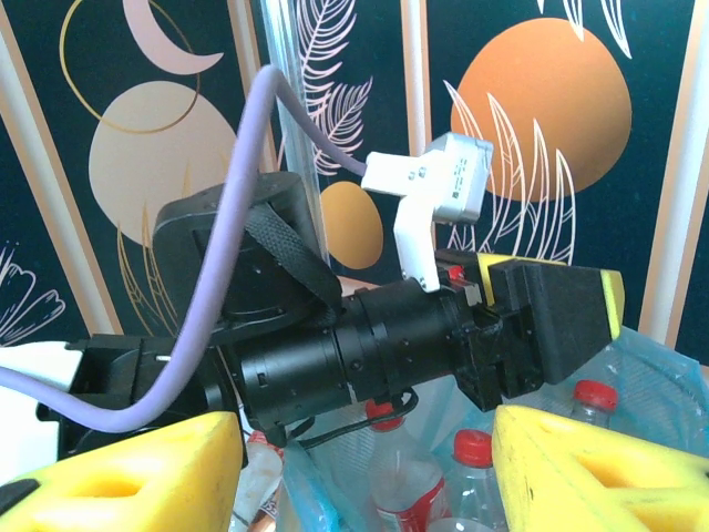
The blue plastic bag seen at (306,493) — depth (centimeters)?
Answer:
23.7
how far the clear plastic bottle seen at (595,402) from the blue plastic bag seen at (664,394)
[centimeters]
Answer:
5.1
